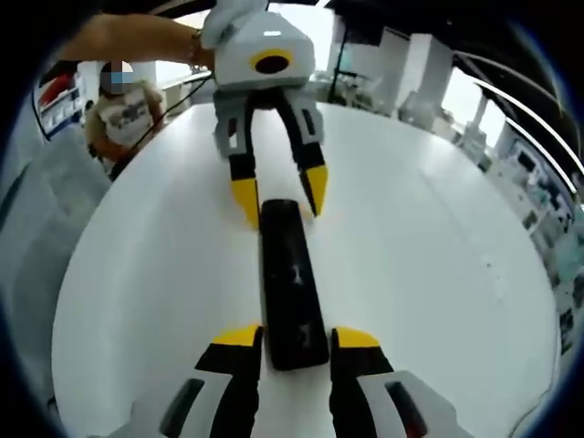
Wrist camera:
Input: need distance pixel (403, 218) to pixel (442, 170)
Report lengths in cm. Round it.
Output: 30 cm
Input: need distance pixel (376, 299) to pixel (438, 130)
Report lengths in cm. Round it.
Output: 274 cm
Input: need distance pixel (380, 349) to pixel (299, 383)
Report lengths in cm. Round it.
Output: 7 cm
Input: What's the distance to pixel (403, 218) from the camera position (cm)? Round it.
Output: 22 cm
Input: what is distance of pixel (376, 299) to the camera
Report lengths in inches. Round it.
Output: 6 in
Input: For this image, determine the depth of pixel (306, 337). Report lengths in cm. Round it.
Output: 11 cm
